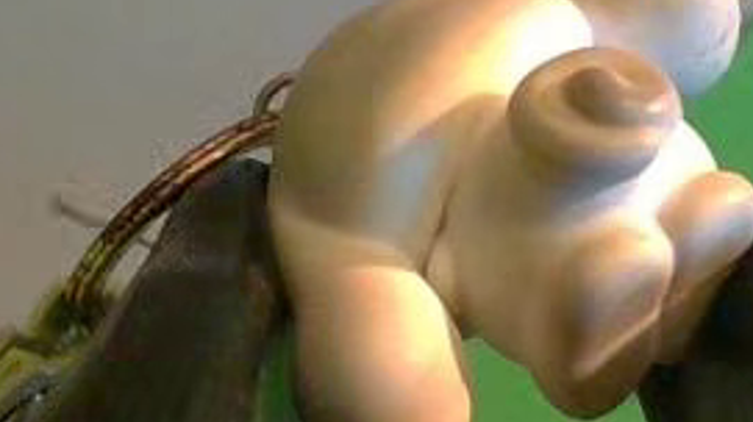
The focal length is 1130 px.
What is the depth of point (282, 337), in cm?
8.4
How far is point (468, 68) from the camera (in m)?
0.088
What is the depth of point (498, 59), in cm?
8.9
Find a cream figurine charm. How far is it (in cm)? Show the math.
Pixel: (493, 173)
Opposite edges: (281, 267), (742, 177)
Span in pixels = sqrt((742 - 281)**2 + (267 - 177)**2) = 470 px
Physical span ~ 3.5 cm
Depth = focal length * physical span / span in pixels = 1130 * 3.5 / 470 = 8.4 cm
